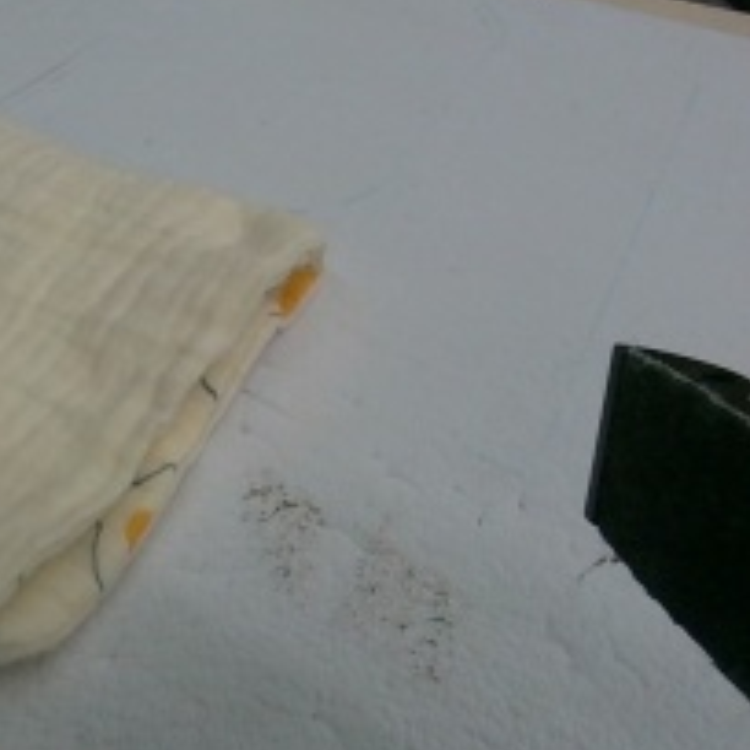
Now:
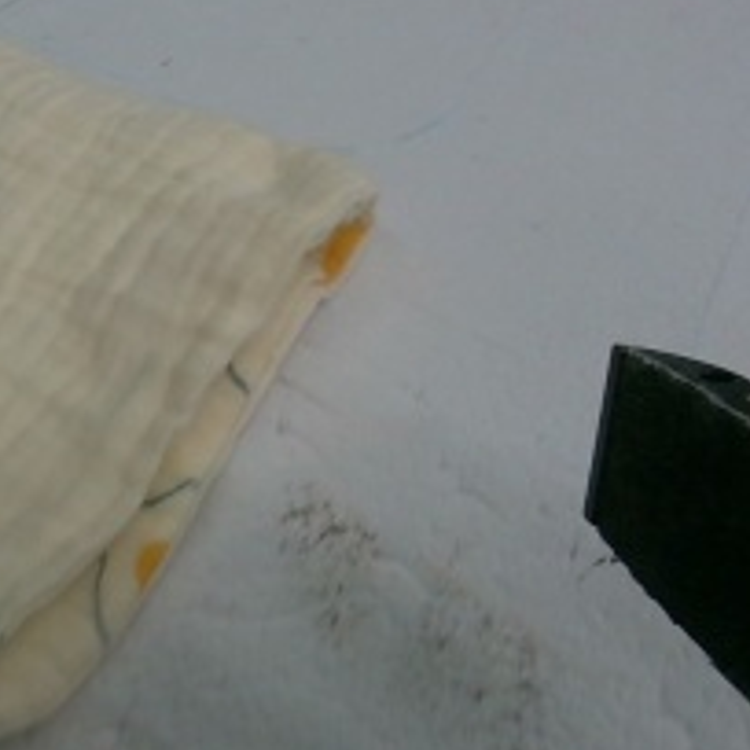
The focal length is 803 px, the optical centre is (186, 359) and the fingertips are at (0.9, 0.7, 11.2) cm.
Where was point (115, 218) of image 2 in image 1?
[112, 265]
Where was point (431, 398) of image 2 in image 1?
[367, 405]
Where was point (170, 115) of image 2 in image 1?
[156, 184]
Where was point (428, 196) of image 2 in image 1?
[367, 247]
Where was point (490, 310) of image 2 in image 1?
[417, 336]
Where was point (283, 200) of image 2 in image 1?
[249, 249]
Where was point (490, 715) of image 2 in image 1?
[411, 641]
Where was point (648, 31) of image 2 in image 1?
[553, 118]
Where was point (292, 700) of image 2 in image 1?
[252, 633]
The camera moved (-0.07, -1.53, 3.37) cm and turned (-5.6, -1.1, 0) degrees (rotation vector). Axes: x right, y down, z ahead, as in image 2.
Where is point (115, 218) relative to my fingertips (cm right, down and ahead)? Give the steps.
Match in image 1: (112, 265)
Lens distortion: small
Corrected for the turn = (112, 265) rotated by (5.6, 1.1, 0) degrees = (126, 184)
Shift in y = 184 - 218 = -34 px
Pixels from centre = 184 - 359 = -175 px
Depth = (focal length * move down - pixels from centre * move ahead) / shift = (803 * (-1.53) - (-175) * 3.37) / (-34) = (-1228.59 - (-589.75)) / (-34) = -638.84 / (-34) = 18.8 cm
Right of the camera = (x - centre x) * depth / focal length = (115 - 186) * 18.8 / 803 = -1.7 cm
Down from the camera = (y - centre y) * depth / focal length = (218 - 359) * 18.8 / 803 = -3.3 cm
Offset = (right, down, depth) - fingertips = (-1.7, -3.3, 18.8) - (0.9, 0.7, 11.2) = (-2.6, -4.0, 7.6) cm
Would the fingertips close on that exact spot? no
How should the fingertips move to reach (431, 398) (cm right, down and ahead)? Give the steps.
Match in image 1: (367, 405)
Lens distortion: small
Corrected for the turn = (367, 405) rotated by (5.6, 1.1, 0) degrees = (383, 326)
Shift in y = 326 - 398 = -72 px
Pixels from centre = 326 - 359 = -33 px
Depth = (focal length * move down - pixels from centre * move ahead) / shift = (803 * (-1.53) - (-33) * 3.37) / (-72) = (-1228.59 - (-111.21)) / (-72) = -1117.38 / (-72) = 15.5 cm
Right of the camera = (x - centre x) * depth / focal length = (431 - 186) * 15.5 / 803 = 4.7 cm
Down from the camera = (y - centre y) * depth / focal length = (398 - 359) * 15.5 / 803 = 0.8 cm
Offset = (right, down, depth) - fingertips = (4.7, 0.8, 15.5) - (0.9, 0.7, 11.2) = (3.8, 0.1, 4.3) cm
Would the fingertips close on that exact spot? no
